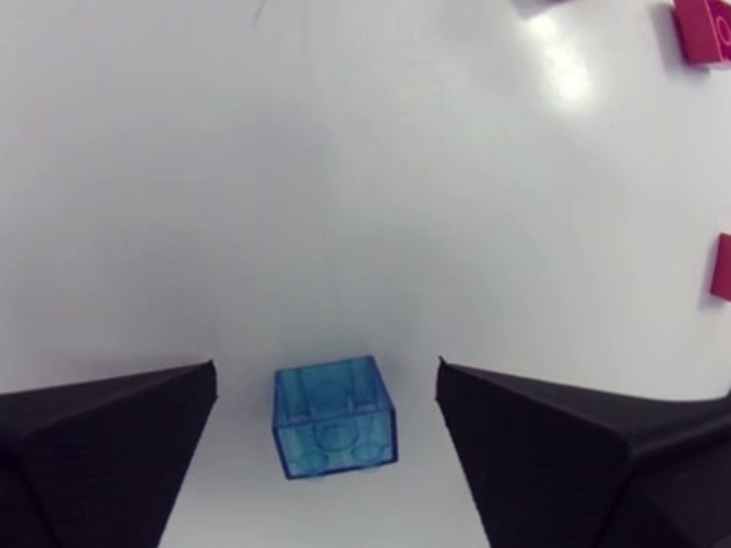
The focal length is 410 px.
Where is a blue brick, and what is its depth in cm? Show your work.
Pixel: (335, 433)
Edge pixels: (274, 427), (392, 407)
Size in the image = √((392 - 274)² + (427 - 407)²) = 120 px
Physical size ≈ 3.0 cm
Distance from the camera = focal length × physical size / size in the image = 410 × 3.0 / 120 = 10.2 cm
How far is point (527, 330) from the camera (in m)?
0.130
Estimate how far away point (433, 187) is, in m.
0.116
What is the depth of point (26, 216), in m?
0.108
